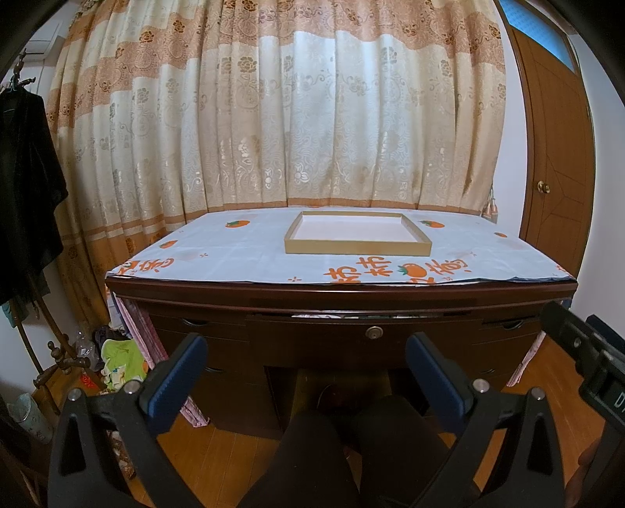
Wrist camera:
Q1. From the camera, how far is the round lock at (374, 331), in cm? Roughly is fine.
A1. 38 centimetres

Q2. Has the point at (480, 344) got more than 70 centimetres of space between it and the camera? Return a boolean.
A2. False

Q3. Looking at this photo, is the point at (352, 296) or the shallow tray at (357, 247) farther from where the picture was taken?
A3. The shallow tray at (357, 247)

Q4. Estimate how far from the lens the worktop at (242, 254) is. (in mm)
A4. 490 millimetres

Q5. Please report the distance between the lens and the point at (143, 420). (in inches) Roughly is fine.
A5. 2 inches

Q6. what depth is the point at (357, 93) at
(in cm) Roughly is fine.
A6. 67 centimetres

